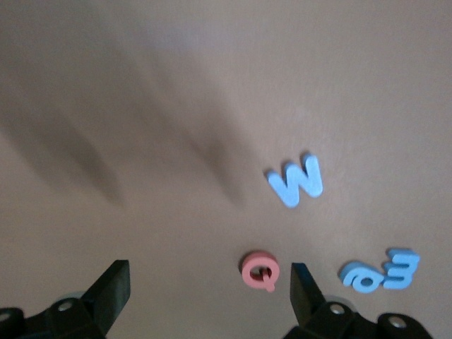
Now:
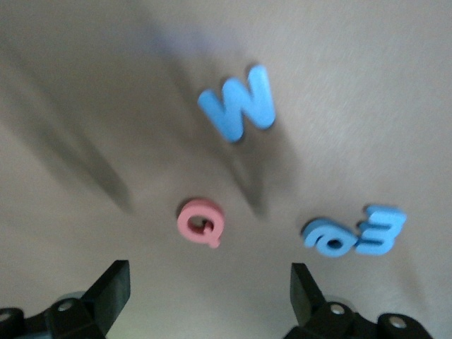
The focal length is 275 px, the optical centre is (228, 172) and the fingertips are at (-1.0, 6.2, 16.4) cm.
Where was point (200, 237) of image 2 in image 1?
[259, 283]
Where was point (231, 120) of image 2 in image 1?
[291, 192]
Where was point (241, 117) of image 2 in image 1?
[298, 190]
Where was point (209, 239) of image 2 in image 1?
[266, 285]
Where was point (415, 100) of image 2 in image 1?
[419, 173]
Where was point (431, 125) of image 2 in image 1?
[430, 188]
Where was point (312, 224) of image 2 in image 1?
[347, 266]
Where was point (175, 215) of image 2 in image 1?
[238, 266]
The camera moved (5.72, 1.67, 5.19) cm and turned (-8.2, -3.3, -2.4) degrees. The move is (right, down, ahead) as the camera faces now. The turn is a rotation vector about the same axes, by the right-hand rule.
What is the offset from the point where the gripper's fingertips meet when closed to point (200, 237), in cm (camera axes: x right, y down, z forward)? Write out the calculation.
In image 1: (259, 283)
Lens distortion: small
With the camera's turn undone = (259, 283) rotated by (8.2, 3.3, 2.4) degrees = (270, 242)
Parallax in x = 270 - 200 = 70 px
Pixels from centre = 270 - 228 = 42 px
Depth = (focal length · move right - pixels from centre · move ahead) / parallax = (275 · 5.72 - 42 · 5.19) / 70 = (1573 - 217.98) / 70 = 1355.02 / 70 = 19.4 cm
Right of the camera = (x - centre x) · depth / focal length = (200 - 228) · 19.4 / 275 = -2.0 cm
Down from the camera = (y - centre y) · depth / focal length = (237 - 172) · 19.4 / 275 = 4.6 cm
Offset = (right, down, depth) - fingertips = (-2.0, 4.6, 19.4) - (-1.0, 6.2, 16.4) = (-1.0, -1.6, 3.0) cm
Between the fingers? no
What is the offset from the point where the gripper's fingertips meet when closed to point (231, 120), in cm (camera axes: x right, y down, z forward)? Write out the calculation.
In image 1: (291, 192)
Lens distortion: small
With the camera's turn undone = (291, 192) rotated by (8.2, 3.3, 2.4) degrees = (308, 156)
Parallax in x = 308 - 231 = 77 px
Pixels from centre = 308 - 228 = 80 px
Depth = (focal length · move right - pixels from centre · move ahead) / parallax = (275 · 5.72 - 80 · 5.19) / 77 = (1573 - 415.2) / 77 = 1157.8 / 77 = 15.0 cm
Right of the camera = (x - centre x) · depth / focal length = (231 - 228) · 15.0 / 275 = 0.2 cm
Down from the camera = (y - centre y) · depth / focal length = (120 - 172) · 15.0 / 275 = -2.8 cm
Offset = (right, down, depth) - fingertips = (0.2, -2.8, 15.0) - (-1.0, 6.2, 16.4) = (1.2, -9.0, -1.4) cm
Between the fingers? no
